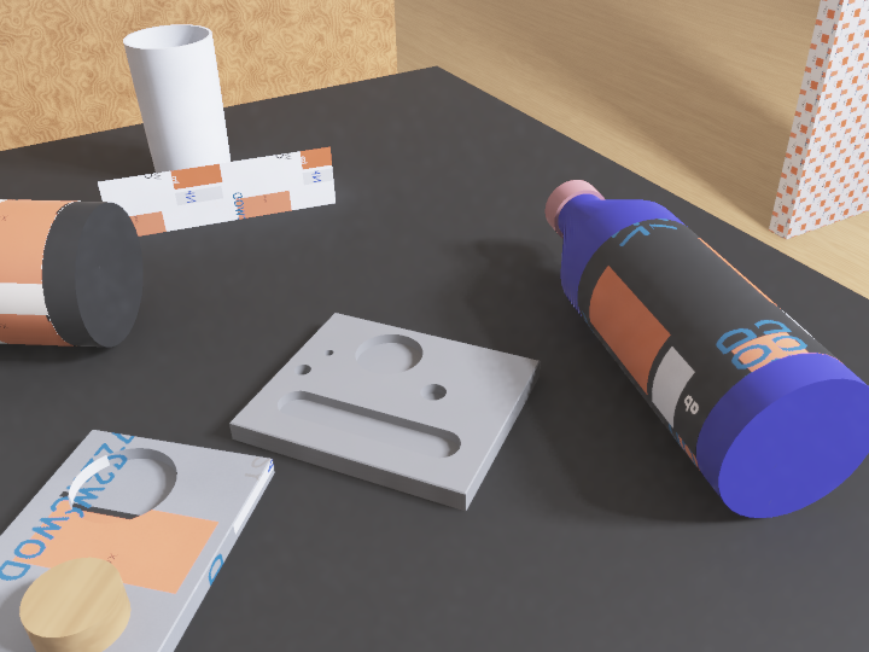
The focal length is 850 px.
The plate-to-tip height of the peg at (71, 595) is 13 mm.
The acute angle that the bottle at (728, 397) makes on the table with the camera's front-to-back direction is 15°.
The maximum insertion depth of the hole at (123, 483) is 6 mm.
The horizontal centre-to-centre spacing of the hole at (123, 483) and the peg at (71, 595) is 61 mm.
